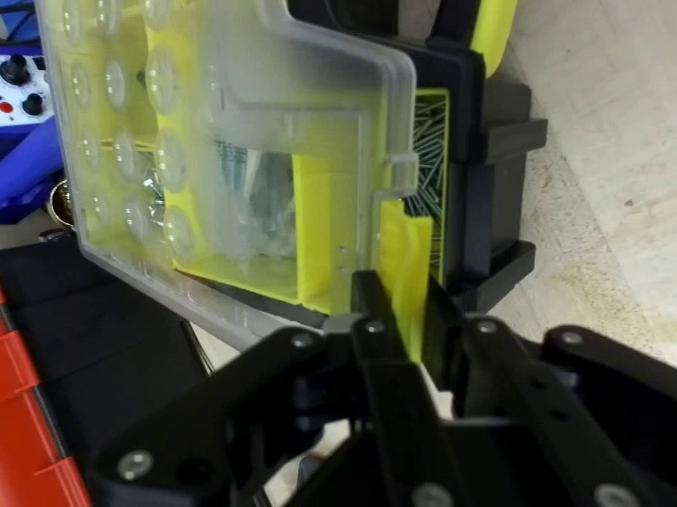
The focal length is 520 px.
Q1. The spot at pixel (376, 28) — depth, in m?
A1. 0.284 m

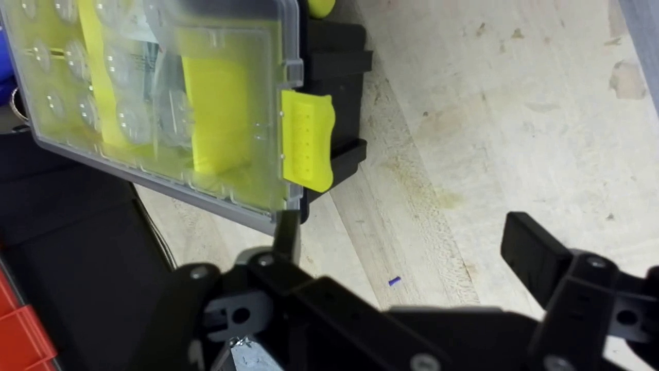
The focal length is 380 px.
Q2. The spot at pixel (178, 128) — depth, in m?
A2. 0.264 m

